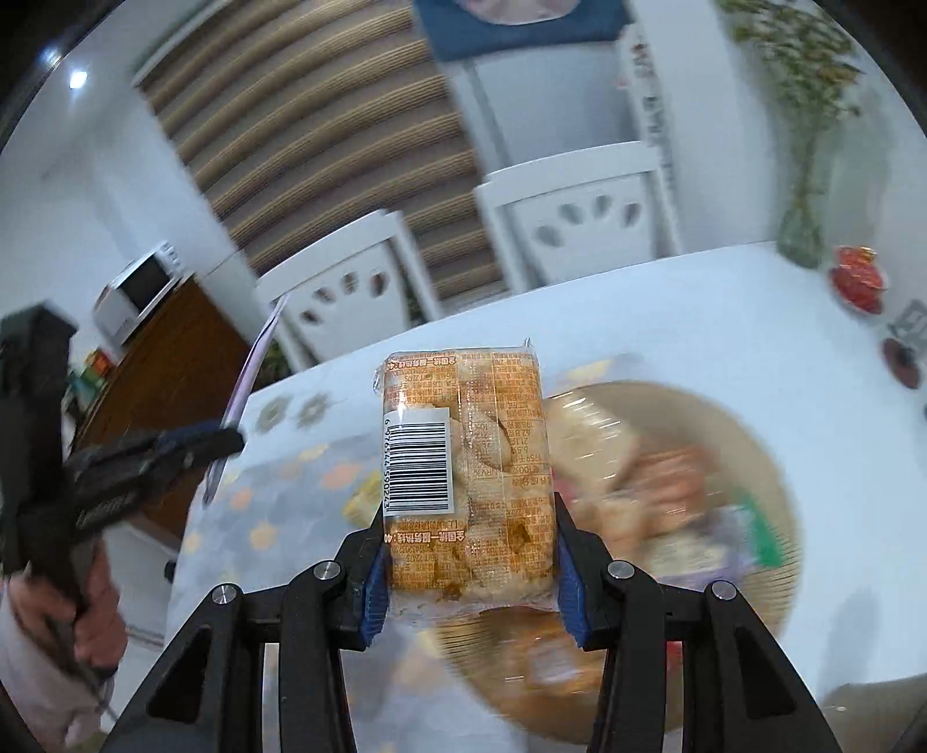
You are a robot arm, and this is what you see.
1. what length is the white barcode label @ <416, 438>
29 mm.
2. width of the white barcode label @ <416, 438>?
18 mm
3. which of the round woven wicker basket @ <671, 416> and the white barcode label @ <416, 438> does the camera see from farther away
The round woven wicker basket is deeper.
